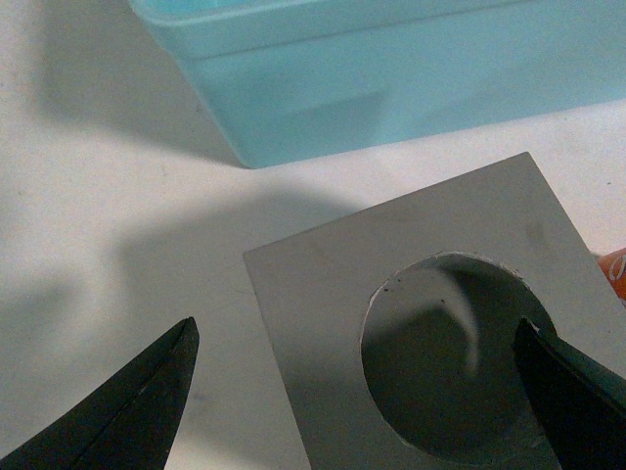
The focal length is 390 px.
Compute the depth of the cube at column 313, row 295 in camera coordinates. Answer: Approx. 0.099 m
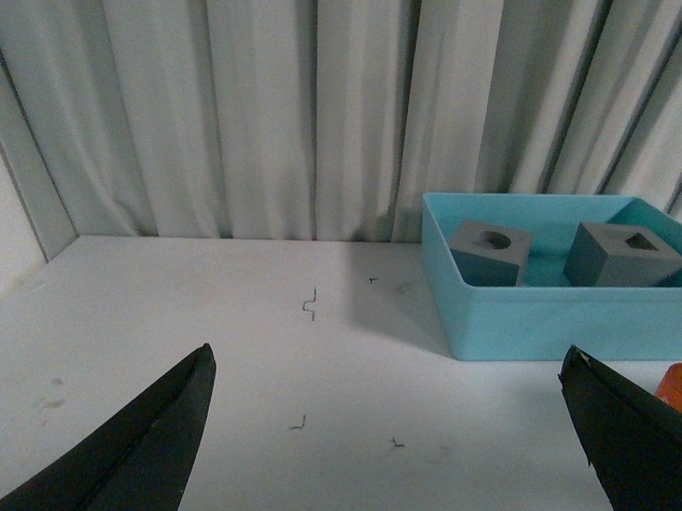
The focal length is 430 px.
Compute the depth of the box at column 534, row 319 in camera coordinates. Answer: Approx. 0.419 m
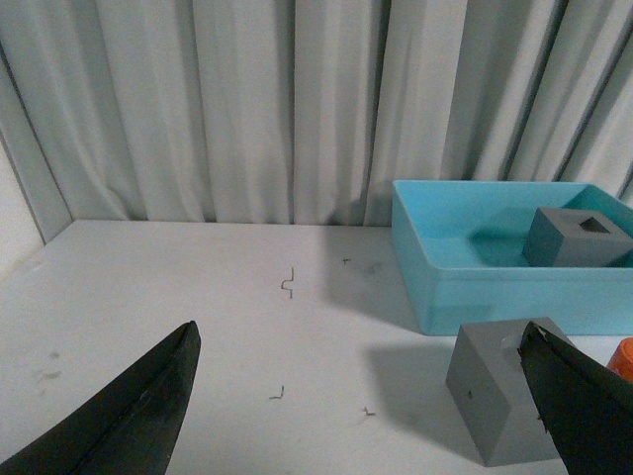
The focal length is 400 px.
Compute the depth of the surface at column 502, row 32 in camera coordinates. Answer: Approx. 0.519 m
